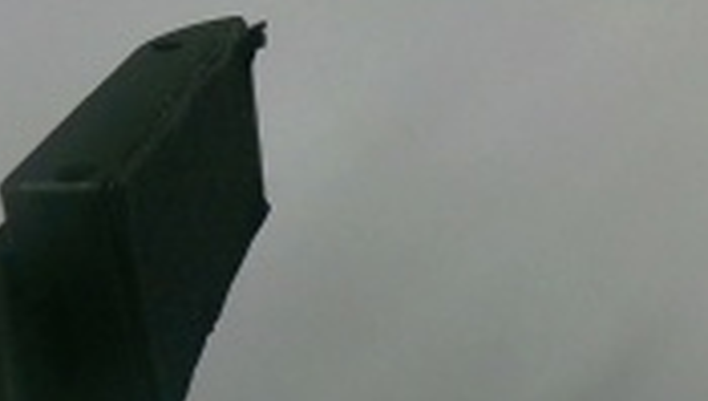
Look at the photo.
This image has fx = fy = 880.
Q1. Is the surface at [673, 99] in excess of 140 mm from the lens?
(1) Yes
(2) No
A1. 1

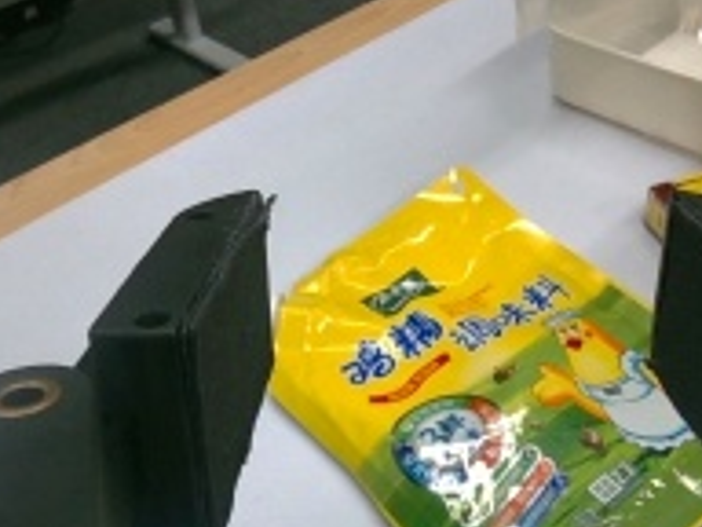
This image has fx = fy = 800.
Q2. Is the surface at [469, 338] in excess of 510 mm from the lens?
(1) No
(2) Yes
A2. 1

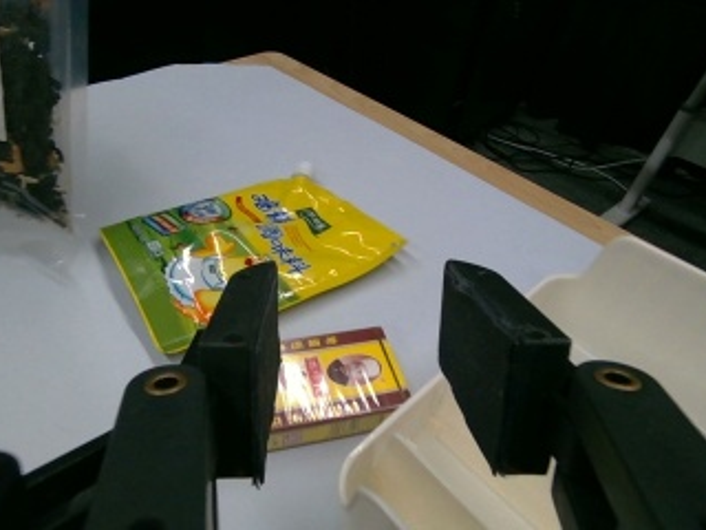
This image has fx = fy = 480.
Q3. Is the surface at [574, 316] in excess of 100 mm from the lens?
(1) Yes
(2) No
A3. 1

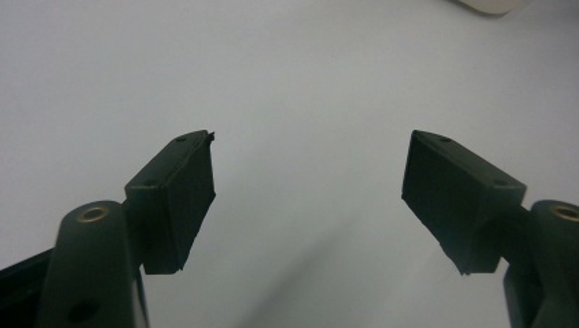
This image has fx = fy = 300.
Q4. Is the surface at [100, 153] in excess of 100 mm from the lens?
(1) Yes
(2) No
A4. 1

